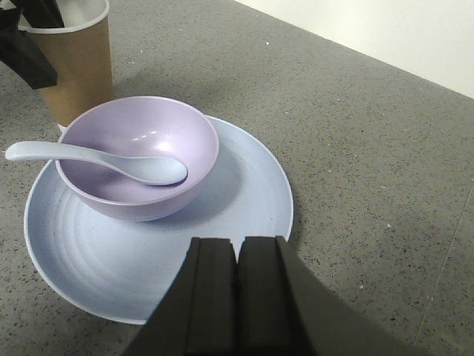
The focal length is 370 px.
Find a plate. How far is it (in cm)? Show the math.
Position in the image: (114, 267)
Opposite edges: (33, 259), (291, 189)
Size in pixels = sqrt((291 - 33)**2 + (259 - 189)**2) = 267 px
True size ~ 21.2 cm
Depth = focal length * true size / size in pixels = 370 * 21.2 / 267 = 29.4 cm
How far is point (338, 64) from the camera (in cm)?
55.4
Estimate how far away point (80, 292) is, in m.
0.27
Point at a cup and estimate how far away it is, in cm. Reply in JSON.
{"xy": [76, 48], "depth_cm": 31.1}
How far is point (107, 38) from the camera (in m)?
0.34
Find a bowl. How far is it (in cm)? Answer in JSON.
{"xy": [135, 125], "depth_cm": 36.8}
